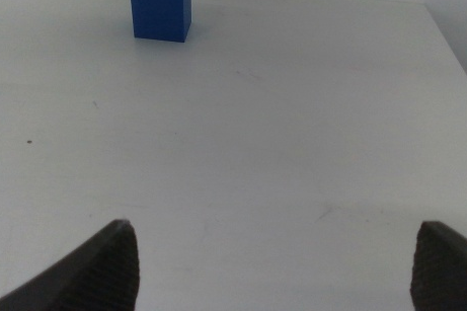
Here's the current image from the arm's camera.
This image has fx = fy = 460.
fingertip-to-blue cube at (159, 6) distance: 376 millimeters
